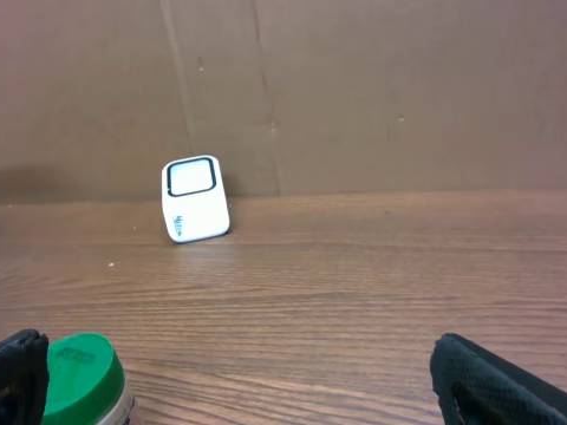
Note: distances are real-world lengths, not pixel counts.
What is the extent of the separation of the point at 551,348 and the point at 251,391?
9.38 inches

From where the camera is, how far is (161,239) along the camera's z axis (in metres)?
0.564

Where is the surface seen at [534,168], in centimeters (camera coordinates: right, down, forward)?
(34.5, -6.1, 55.8)

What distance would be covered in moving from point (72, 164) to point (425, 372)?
0.718 meters

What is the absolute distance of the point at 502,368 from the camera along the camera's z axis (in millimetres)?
77

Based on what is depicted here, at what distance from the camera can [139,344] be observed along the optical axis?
36.6 cm

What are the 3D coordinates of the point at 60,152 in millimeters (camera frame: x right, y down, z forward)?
(-446, -120, 727)

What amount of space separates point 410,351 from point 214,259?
0.859 ft

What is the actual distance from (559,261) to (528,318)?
10.6cm

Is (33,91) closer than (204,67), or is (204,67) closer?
(204,67)

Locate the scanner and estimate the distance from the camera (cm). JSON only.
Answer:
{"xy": [194, 200], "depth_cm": 52.6}

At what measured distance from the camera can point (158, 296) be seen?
17.06 inches

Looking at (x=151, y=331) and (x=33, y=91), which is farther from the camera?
(x=33, y=91)

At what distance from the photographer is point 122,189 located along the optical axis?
2.403 feet

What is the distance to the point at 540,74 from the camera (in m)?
0.507

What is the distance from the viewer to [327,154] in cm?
61.1

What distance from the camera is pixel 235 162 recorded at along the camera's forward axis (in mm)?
652

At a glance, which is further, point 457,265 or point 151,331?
point 457,265

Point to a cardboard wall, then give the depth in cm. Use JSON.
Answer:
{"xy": [349, 96], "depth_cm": 56.6}
